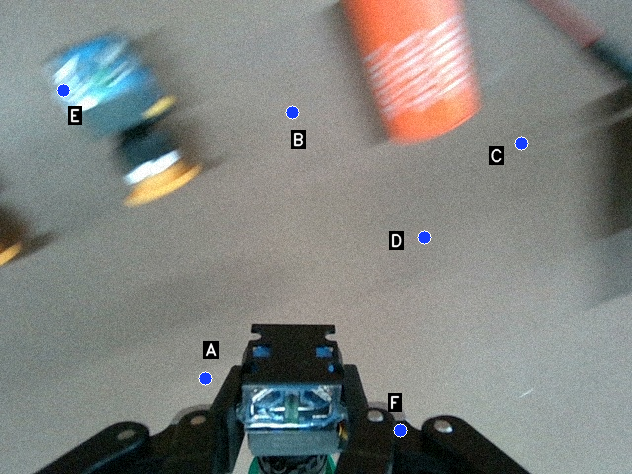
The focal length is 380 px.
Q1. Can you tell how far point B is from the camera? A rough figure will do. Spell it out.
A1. nine inches

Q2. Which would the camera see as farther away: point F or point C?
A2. point C

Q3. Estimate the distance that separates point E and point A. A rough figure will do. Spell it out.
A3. nine inches

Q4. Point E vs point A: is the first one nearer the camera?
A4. yes

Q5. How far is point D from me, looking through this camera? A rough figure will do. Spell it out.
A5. eleven inches

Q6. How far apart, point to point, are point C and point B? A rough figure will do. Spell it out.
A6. six inches

